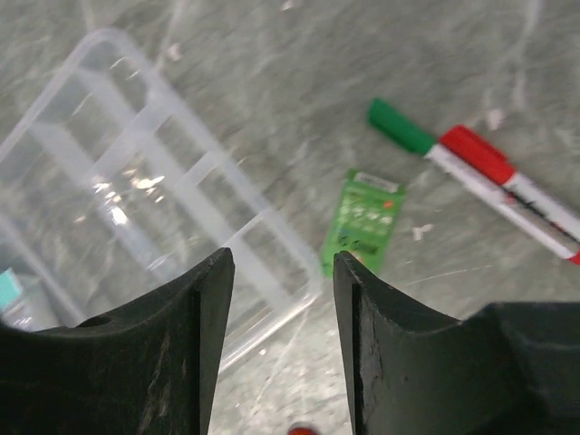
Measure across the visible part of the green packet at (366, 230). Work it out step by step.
Physical size ≈ 3.3 cm
Edges: (333, 219), (389, 238)
Size in pixels = √((389 − 333)² + (238 − 219)²) = 59 px
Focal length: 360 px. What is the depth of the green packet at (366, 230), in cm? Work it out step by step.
Distance = focal length × physical size ÷ size in pixels = 360 × 3.3 ÷ 59 = 20.1 cm
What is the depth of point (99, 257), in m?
0.258
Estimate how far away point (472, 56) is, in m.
0.190
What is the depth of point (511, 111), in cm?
19.0
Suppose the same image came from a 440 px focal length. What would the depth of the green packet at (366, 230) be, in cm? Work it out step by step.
Distance = focal length × physical size ÷ size in pixels = 440 × 3.3 ÷ 59 = 24.6 cm
